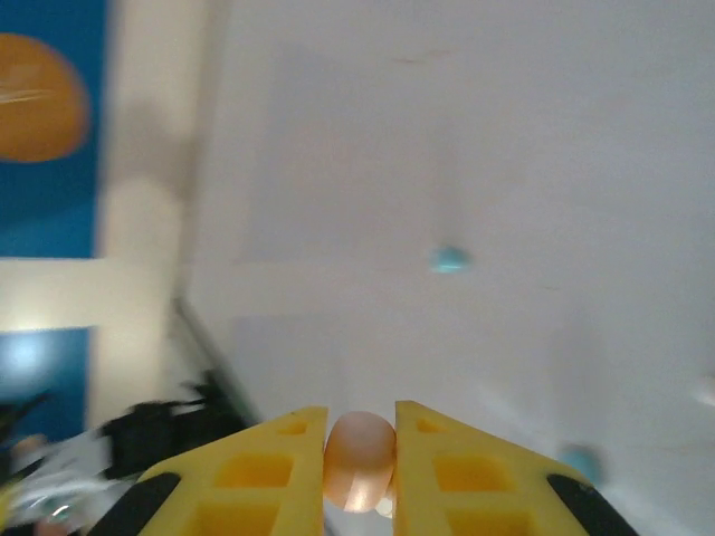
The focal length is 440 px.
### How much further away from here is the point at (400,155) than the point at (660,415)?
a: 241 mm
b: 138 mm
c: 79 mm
b

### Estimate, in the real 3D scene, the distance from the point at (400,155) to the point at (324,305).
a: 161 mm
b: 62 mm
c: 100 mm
a

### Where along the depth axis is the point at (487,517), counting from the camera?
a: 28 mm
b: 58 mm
b

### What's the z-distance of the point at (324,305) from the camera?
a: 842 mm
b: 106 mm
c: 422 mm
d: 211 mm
c

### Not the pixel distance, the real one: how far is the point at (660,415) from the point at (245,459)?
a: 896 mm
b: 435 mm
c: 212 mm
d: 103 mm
c

